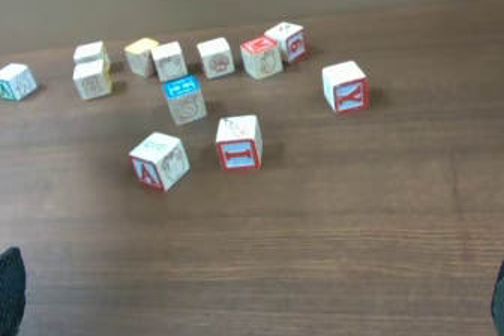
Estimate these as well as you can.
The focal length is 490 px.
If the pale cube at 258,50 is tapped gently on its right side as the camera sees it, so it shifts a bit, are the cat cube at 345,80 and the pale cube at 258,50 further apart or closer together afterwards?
further apart
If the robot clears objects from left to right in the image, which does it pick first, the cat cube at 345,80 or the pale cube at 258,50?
the pale cube
